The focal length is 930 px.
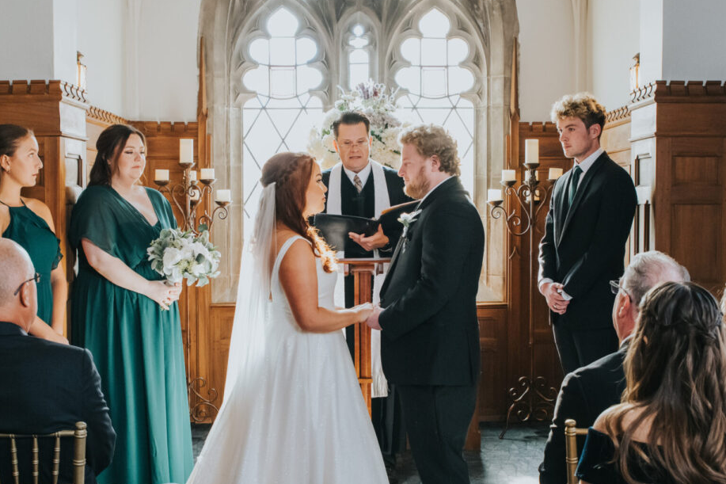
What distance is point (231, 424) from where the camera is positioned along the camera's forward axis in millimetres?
3274

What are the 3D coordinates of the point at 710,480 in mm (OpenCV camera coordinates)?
(642, 440, 1716)

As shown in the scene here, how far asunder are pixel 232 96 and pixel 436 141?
142 inches

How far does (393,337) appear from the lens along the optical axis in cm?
334

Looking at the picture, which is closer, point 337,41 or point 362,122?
point 362,122

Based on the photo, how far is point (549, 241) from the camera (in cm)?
465

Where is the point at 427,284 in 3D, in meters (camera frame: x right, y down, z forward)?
(0.22, 0.15, 3.23)

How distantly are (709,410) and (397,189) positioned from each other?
11.6 feet

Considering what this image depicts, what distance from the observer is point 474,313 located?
3.29m

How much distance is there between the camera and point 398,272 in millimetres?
3432

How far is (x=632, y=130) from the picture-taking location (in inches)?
187

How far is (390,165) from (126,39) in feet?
6.76

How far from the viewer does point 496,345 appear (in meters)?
6.35

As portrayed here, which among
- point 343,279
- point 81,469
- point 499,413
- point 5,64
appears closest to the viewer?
point 81,469

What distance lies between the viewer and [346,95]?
6031 mm

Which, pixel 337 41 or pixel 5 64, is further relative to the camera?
pixel 337 41

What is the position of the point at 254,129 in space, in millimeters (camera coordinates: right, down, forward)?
(-779, -806, 6737)

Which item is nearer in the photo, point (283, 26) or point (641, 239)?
point (641, 239)

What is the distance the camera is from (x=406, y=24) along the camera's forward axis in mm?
6717

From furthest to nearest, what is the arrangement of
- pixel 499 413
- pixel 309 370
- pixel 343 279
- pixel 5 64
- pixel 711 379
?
pixel 499 413 > pixel 343 279 > pixel 5 64 > pixel 309 370 > pixel 711 379

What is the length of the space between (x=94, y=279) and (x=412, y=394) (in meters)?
1.47

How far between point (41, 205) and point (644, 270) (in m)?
2.62

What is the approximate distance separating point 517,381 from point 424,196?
3213 mm
